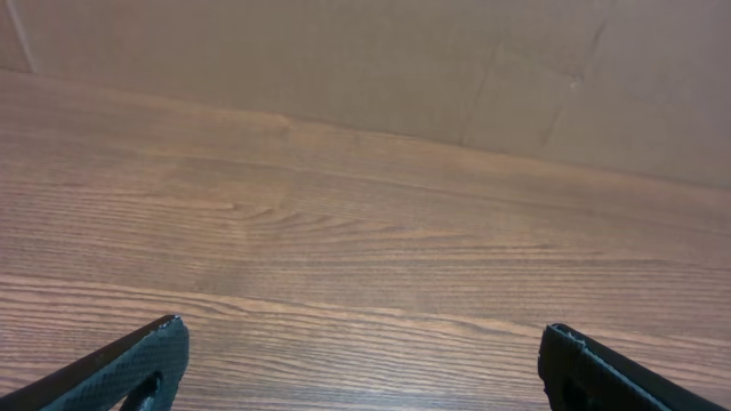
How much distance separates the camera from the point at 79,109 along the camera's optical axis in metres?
0.493

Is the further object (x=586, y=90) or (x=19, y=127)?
(x=586, y=90)

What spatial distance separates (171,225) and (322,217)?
146 millimetres

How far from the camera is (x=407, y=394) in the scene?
258mm

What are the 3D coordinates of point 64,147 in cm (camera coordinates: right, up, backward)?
(-34.1, 6.6, -41.4)

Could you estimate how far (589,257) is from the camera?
0.441 meters

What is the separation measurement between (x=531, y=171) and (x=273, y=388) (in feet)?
1.737

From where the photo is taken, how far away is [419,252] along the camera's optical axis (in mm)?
385

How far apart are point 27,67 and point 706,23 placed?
1001mm

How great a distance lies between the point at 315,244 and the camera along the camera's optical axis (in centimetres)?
36.4

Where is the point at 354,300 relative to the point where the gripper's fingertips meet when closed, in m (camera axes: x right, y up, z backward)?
(-0.009, -0.047, -0.221)

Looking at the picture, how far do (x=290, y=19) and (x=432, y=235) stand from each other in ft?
1.182

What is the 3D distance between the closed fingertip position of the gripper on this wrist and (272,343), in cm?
19.8

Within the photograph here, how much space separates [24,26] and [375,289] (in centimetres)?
60.6

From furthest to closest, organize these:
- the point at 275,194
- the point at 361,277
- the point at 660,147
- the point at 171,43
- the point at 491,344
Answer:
the point at 660,147
the point at 171,43
the point at 275,194
the point at 361,277
the point at 491,344

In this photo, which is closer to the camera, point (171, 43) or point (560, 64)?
point (171, 43)

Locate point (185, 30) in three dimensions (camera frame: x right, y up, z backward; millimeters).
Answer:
(-256, 249, -520)

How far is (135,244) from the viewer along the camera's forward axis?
0.319 m

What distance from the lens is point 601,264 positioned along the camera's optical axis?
17.03 inches

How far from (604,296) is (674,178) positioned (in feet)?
1.615

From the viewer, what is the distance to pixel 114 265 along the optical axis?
29.7cm

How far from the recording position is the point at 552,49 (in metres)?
0.555

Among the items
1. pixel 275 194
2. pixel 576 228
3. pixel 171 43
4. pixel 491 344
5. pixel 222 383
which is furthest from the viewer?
pixel 171 43

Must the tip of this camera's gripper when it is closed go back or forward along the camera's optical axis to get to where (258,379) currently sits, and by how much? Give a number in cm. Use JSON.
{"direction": "forward", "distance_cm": 15.1}

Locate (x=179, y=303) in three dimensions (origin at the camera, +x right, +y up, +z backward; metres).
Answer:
(-0.142, -0.074, -0.281)

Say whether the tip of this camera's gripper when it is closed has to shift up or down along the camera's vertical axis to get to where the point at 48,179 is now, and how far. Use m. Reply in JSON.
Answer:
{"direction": "up", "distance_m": 0.060}

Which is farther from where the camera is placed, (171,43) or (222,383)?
(171,43)
